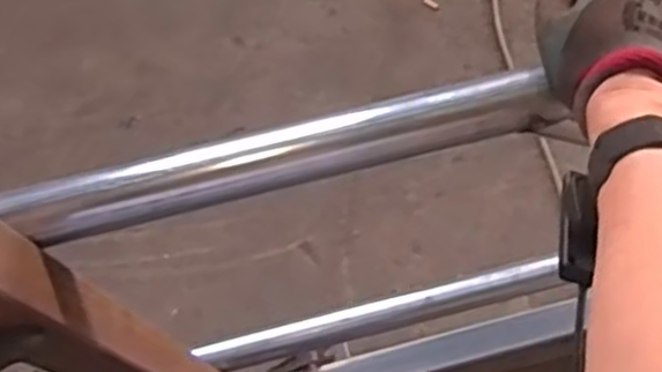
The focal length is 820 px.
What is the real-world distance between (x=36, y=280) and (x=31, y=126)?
47.28 inches

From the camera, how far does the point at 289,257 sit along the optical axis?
142.9 centimetres

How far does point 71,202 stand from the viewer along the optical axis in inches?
20.33

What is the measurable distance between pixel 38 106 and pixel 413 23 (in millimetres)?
715

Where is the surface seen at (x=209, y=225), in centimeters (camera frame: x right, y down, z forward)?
(-20.7, 7.2, 146.5)

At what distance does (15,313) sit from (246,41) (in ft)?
3.862

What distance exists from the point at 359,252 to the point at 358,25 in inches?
18.22

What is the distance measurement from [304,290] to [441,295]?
0.545 meters

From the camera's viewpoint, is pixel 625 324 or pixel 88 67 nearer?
pixel 625 324

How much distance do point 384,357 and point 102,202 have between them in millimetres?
717

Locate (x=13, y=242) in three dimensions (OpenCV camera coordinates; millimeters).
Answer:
(-169, 31, 463)

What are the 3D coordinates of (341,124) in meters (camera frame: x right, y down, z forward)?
(0.008, -0.037, 0.507)

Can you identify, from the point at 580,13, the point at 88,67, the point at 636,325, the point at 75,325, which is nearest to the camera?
the point at 636,325

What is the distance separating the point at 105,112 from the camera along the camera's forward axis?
157.4 cm

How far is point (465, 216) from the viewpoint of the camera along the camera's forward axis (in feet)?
4.707

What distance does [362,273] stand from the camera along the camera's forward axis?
141.6cm

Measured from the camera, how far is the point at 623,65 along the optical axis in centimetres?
44.6

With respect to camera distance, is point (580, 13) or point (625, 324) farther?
point (580, 13)

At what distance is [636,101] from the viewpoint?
431mm

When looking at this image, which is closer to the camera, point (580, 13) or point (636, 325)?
point (636, 325)

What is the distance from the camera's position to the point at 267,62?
1.595 metres

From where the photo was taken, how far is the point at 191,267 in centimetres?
144.2

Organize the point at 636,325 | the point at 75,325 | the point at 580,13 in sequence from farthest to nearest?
the point at 75,325 > the point at 580,13 > the point at 636,325
